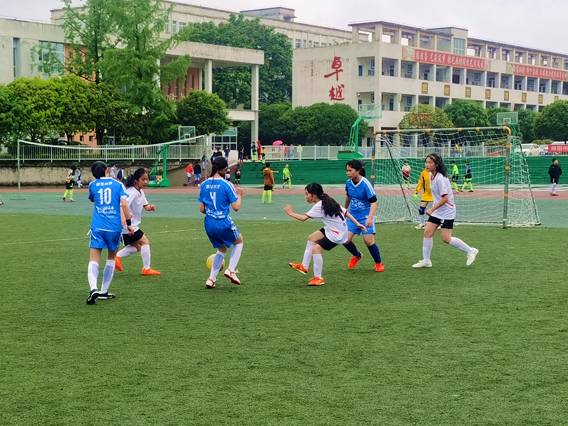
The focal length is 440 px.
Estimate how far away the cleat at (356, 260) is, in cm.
550.0
